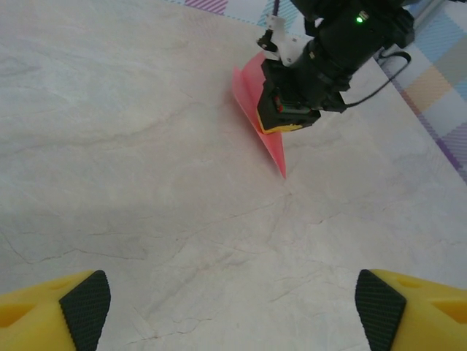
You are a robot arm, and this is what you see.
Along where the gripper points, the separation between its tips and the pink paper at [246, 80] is 39.4 centimeters.
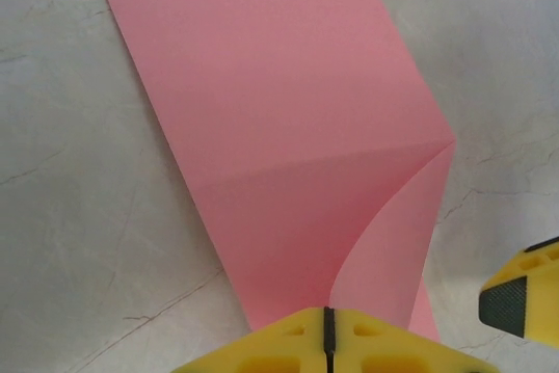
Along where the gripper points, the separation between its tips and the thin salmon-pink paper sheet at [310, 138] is 8.3 centimeters.
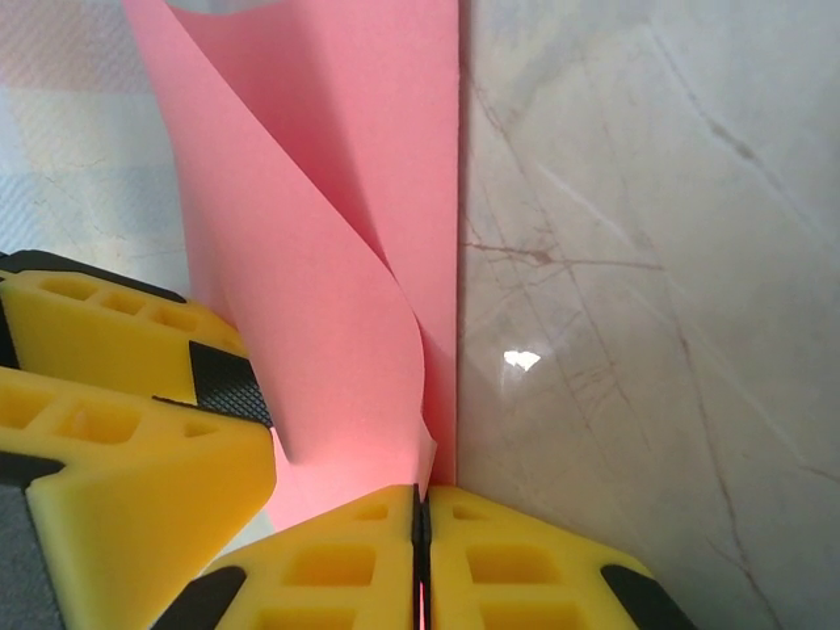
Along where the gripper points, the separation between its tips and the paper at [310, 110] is 2.3 centimeters.
